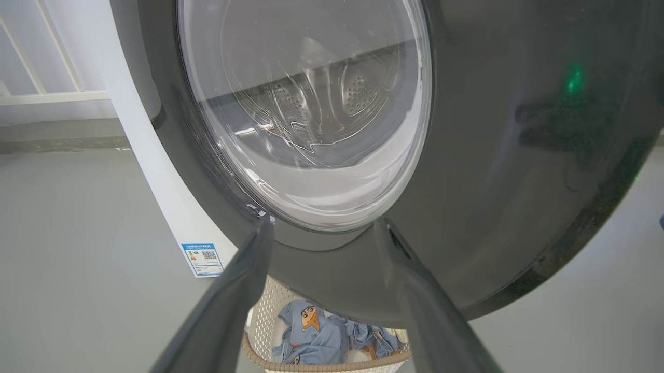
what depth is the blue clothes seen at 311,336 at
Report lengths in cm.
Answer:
I'd estimate 44.2 centimeters.
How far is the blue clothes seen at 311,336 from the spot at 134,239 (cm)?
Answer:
approx 59.9 centimeters
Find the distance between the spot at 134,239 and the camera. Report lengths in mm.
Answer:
711 millimeters or so.
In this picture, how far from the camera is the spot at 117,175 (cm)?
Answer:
Estimated at 98.5 centimeters.
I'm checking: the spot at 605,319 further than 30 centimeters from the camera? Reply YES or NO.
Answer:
YES
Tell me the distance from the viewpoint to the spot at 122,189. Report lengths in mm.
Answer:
About 909 millimeters from the camera.
